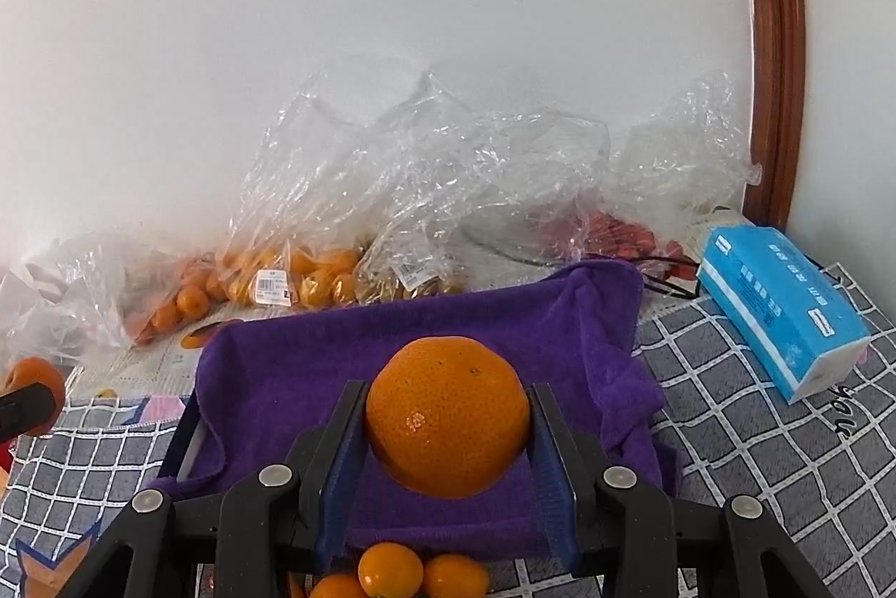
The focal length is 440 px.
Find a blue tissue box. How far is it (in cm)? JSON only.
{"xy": [804, 332], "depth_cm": 22.7}
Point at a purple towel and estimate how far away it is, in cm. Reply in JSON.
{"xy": [271, 380], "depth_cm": 35.7}
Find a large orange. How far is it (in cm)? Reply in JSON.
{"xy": [449, 408], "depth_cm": 9.4}
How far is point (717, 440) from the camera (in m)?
0.243
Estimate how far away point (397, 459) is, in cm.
9.5
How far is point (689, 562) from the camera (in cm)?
6.1
